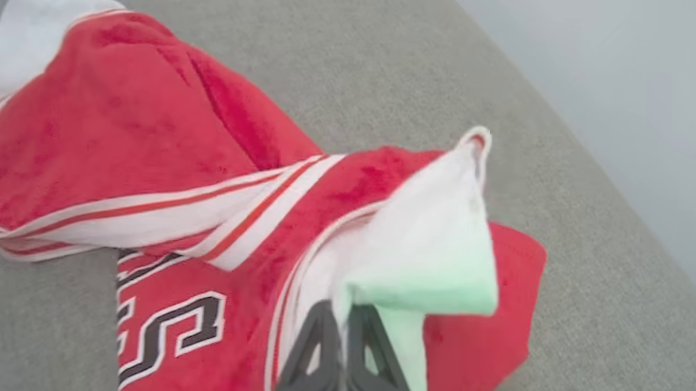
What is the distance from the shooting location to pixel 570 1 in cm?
49.0

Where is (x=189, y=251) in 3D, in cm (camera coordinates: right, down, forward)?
(-6.6, 2.4, 19.6)

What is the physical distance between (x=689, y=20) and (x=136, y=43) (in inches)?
16.78

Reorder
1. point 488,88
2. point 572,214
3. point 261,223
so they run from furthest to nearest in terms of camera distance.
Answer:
point 488,88
point 572,214
point 261,223

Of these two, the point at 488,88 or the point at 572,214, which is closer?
the point at 572,214

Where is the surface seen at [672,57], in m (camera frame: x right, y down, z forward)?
(0.281, -0.119, 0.420)

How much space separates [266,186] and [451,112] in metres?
0.186

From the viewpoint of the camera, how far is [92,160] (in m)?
0.219

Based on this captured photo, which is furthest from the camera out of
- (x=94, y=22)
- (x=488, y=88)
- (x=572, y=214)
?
(x=488, y=88)

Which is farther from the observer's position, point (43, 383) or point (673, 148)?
point (673, 148)

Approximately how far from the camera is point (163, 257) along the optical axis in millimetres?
208

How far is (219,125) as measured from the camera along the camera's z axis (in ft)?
0.743

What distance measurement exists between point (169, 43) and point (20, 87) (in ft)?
0.263

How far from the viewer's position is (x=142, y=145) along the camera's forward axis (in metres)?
0.218

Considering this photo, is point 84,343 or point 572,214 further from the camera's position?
point 572,214

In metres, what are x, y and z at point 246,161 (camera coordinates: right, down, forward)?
(-0.046, -0.015, 0.216)

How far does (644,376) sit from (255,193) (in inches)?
8.74

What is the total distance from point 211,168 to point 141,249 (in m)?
0.048

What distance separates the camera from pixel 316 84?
1.054ft

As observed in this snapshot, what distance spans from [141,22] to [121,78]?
4.7 centimetres

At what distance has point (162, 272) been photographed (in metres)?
0.203

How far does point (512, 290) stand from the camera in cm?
22.5

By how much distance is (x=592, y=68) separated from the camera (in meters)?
0.488
